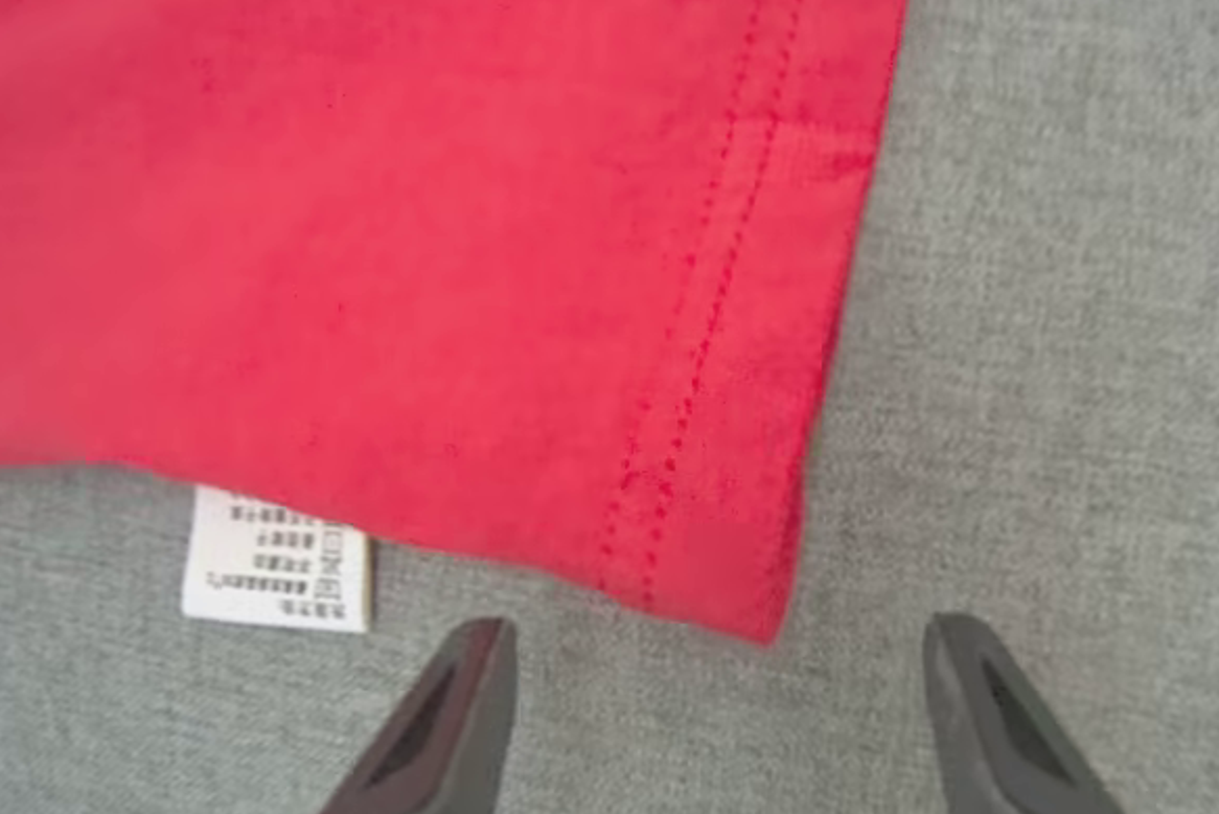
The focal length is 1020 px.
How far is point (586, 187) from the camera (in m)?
0.12
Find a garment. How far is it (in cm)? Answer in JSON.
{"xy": [258, 145], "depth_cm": 12.4}
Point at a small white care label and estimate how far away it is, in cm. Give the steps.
Location: (277, 563)
Edge pixels: (273, 625), (286, 508)
Size in pixels = sqrt((286 - 273)^2 + (625 - 508)^2) = 118 px
Actual size: about 1.4 cm
Depth = focal length * actual size / size in pixels = 1020 * 1.4 / 118 = 12.1 cm
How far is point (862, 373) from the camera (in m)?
0.11
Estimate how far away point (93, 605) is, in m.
0.13
